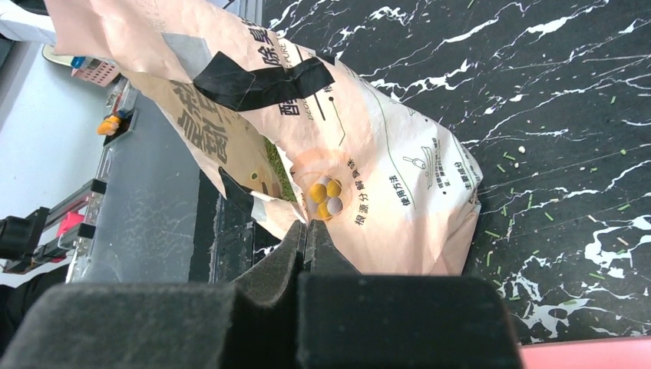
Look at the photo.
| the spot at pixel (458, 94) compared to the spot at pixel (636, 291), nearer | the spot at pixel (636, 291) |
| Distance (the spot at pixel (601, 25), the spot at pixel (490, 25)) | 8 cm |
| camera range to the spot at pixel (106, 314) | 3 cm |
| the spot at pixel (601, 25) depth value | 25 cm |
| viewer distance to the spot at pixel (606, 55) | 24 cm |
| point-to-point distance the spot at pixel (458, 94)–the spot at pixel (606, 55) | 11 cm |
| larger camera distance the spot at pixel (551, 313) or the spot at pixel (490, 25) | the spot at pixel (490, 25) |
